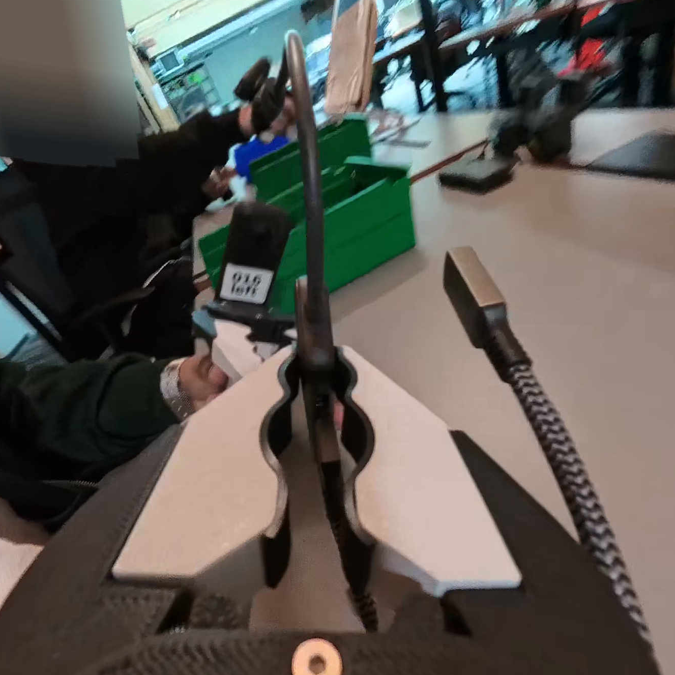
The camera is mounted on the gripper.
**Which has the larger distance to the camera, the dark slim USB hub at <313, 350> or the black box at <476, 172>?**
the black box

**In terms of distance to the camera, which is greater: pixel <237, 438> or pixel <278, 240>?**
pixel <278, 240>

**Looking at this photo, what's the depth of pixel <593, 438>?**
~26.6 cm

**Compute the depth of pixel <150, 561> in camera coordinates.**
~6.1 cm

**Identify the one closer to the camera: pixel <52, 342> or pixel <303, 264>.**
pixel <303, 264>

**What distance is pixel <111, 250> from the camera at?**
~108.5 cm

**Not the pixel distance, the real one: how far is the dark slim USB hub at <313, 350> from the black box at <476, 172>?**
~64.8 cm

